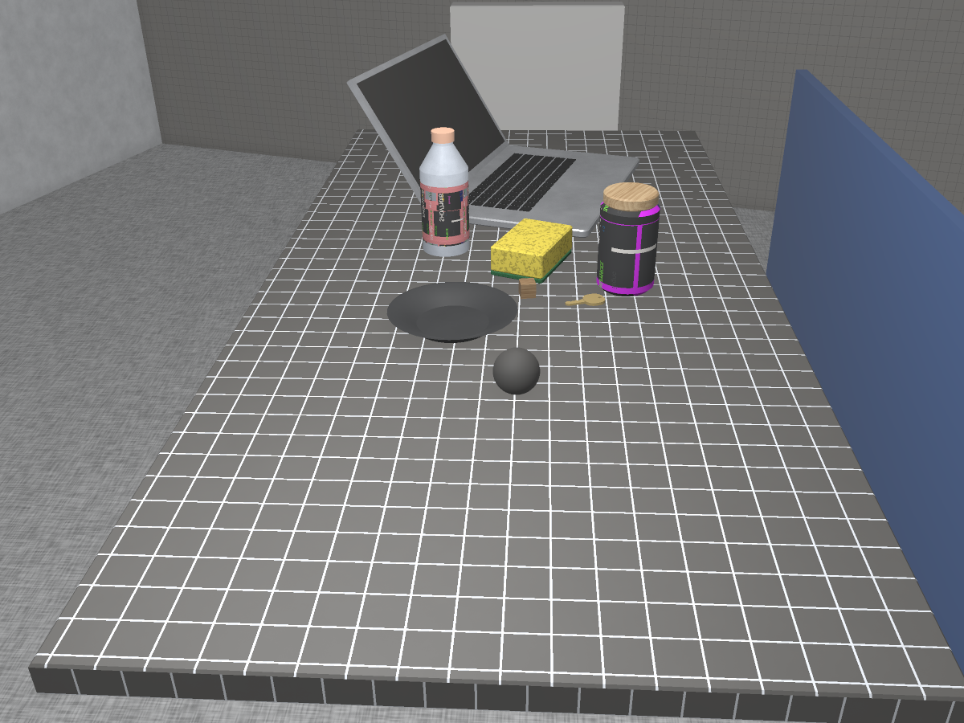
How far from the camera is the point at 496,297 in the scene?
1136 mm

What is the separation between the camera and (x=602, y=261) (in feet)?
3.814

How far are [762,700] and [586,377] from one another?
1.400 ft

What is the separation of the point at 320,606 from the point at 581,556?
0.208 m

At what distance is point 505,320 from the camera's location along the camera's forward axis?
3.558 feet

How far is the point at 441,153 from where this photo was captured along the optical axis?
4.039 feet

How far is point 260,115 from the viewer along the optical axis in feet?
13.254

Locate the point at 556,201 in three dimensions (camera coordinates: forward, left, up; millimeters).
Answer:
(1437, -113, 243)

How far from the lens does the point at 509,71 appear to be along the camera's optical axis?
3316mm

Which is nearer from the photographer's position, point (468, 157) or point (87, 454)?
point (468, 157)

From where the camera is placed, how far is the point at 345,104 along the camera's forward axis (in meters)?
3.869

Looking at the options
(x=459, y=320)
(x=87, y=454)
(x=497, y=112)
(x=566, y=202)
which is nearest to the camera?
(x=459, y=320)

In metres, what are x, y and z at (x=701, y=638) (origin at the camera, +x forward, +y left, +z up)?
(0.679, -0.157, -0.198)

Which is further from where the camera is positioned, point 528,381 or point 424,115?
point 424,115

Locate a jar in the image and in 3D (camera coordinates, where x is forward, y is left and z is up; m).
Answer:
(627, 238), at (1.128, -0.174, 0.146)

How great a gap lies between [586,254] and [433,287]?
24.6cm

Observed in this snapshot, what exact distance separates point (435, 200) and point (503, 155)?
1.402ft

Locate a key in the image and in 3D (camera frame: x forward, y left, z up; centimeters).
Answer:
(588, 300), at (115.4, -13.0, 7.4)

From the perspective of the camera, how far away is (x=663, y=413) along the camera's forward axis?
939mm
